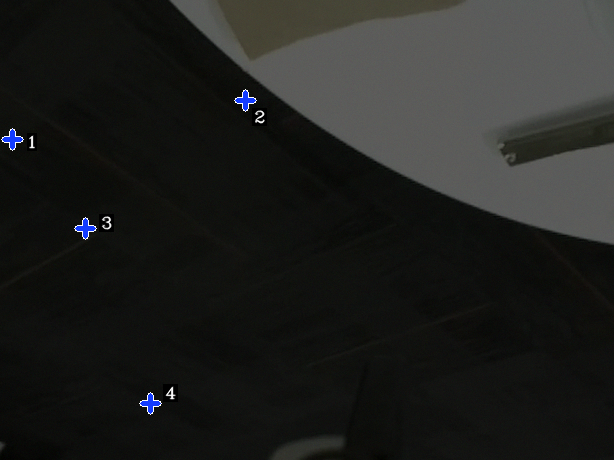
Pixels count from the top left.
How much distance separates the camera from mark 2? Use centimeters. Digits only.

149

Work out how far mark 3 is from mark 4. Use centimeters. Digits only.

94

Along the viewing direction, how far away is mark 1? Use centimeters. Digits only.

175

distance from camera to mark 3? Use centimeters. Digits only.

196

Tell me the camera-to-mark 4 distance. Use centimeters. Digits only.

272

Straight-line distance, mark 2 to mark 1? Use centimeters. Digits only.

53

